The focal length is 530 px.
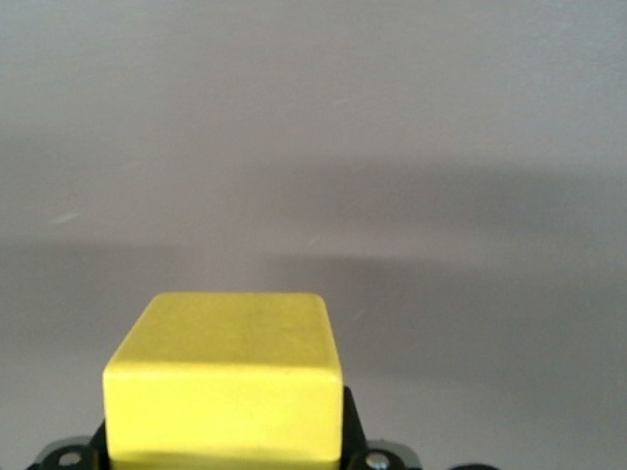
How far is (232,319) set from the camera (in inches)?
5.35

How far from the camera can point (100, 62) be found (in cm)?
22.3

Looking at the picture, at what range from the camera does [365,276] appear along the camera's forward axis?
26.2 centimetres

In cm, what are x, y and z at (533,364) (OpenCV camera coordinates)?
(11.3, 6.7, 28.3)

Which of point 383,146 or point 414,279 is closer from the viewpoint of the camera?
point 383,146

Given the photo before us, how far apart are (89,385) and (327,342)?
0.194 metres

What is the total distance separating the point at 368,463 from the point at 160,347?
5.1 centimetres

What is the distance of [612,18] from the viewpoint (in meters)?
0.235

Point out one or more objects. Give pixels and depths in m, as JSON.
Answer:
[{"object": "block", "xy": [223, 398], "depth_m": 0.107}]

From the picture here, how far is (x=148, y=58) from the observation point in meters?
0.224

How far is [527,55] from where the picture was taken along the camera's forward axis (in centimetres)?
23.7

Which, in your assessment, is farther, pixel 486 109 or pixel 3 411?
pixel 3 411

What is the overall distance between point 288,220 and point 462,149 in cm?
8.6

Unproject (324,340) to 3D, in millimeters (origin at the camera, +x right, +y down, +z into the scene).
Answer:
(2, 25, 126)

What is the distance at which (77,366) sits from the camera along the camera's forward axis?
0.868ft

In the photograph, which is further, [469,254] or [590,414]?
[590,414]

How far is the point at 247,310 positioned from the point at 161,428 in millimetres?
42

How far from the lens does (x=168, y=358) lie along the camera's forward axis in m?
0.109
